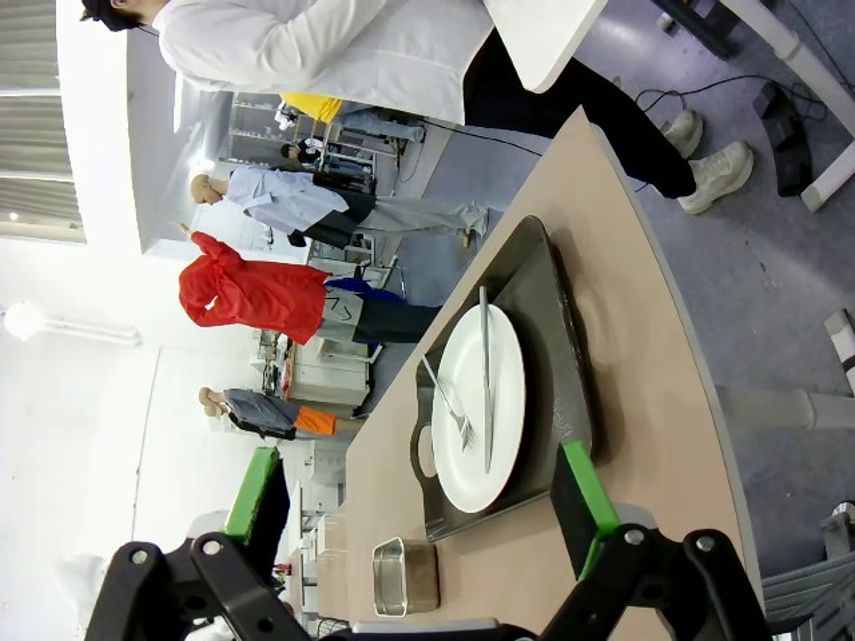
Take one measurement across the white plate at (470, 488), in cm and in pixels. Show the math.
Physical size: about 25.2 cm
Edge pixels: (478, 307), (478, 510)
Size in the image = 510 - 307 = 203 px
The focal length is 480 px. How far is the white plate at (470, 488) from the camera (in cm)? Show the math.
Depth = focal length * physical size / size in the image = 480 * 25.2 / 203 = 59.6 cm
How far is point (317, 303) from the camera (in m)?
2.622
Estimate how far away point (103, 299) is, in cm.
469.5
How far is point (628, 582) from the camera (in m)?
0.078
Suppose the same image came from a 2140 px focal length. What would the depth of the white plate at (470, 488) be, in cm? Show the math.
Depth = focal length * physical size / size in the image = 2140 * 25.2 / 203 = 265.7 cm
